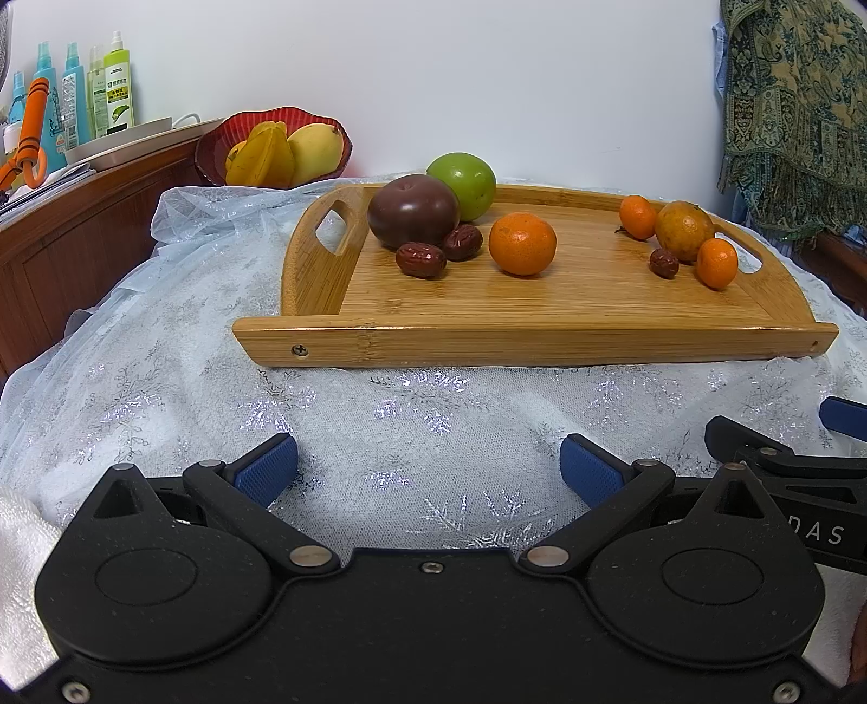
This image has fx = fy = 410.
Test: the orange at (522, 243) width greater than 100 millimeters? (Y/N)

N

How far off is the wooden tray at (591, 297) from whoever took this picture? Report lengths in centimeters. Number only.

23.2

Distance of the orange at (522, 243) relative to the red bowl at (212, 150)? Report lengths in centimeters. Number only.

46.8

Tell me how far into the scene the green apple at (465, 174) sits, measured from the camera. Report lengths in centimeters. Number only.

29.6

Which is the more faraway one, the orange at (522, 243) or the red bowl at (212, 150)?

red bowl

